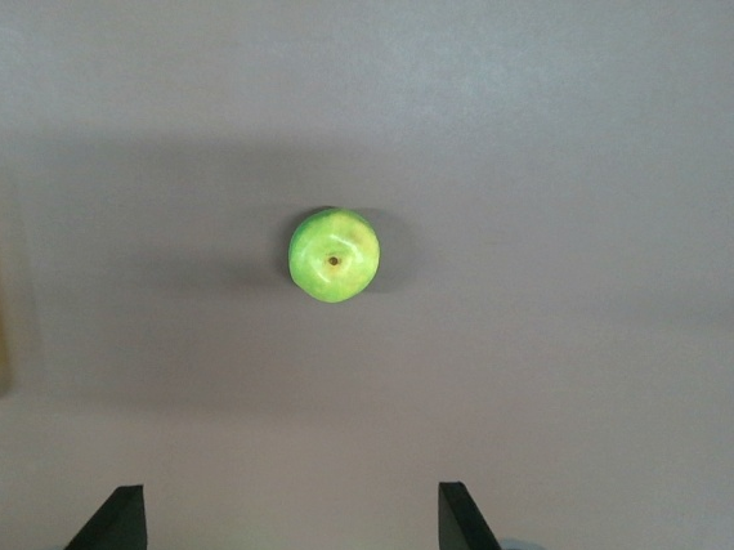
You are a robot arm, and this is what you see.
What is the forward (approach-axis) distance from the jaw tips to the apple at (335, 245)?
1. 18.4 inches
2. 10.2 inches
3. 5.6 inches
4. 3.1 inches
2
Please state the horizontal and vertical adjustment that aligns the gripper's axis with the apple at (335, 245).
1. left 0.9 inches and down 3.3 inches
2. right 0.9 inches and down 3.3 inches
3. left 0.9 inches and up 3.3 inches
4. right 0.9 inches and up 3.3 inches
4
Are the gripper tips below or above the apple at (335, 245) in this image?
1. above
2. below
2
